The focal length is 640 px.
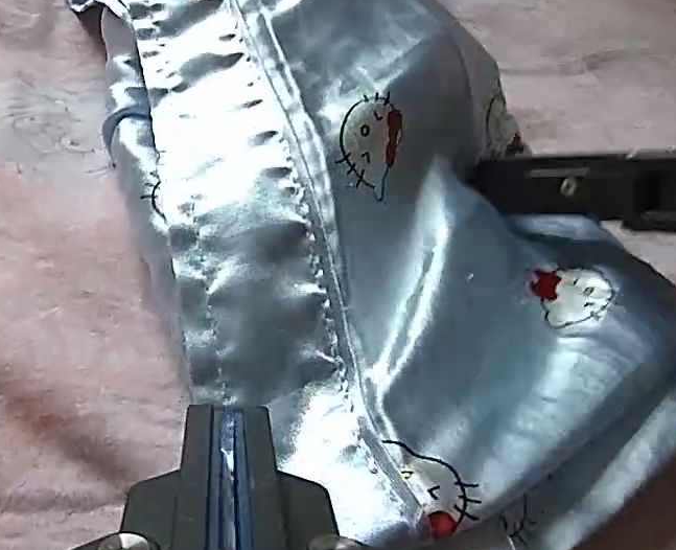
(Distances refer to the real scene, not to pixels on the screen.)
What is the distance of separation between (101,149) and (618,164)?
156 mm

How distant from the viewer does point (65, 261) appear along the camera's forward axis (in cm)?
15.9

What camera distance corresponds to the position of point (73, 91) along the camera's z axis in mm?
214

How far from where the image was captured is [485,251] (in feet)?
0.51

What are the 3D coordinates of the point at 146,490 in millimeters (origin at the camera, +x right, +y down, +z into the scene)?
(-28, 33, 90)

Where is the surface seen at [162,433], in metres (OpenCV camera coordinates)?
(-0.037, 0.035, 0.133)

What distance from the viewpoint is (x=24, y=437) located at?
0.399 ft

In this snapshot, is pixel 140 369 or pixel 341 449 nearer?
pixel 341 449

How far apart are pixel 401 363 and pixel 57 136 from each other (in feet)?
0.46

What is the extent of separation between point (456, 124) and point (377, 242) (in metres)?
0.06

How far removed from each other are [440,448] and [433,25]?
140 mm

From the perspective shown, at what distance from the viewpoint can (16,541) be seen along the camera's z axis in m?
0.11

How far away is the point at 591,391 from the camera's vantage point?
0.14m

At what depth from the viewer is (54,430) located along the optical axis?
0.12m

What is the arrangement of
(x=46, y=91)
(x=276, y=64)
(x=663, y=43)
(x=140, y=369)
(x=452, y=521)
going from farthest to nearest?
1. (x=663, y=43)
2. (x=46, y=91)
3. (x=276, y=64)
4. (x=140, y=369)
5. (x=452, y=521)

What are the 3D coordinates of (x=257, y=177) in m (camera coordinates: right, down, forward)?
(-0.019, -0.023, 0.152)

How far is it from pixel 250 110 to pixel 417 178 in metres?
0.05

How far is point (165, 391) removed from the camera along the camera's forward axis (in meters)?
0.14

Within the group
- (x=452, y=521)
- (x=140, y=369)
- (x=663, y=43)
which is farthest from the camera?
(x=663, y=43)

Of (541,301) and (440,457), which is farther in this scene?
(541,301)

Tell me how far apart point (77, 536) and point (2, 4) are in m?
0.24

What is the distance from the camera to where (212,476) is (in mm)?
96

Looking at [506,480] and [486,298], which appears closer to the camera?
[506,480]
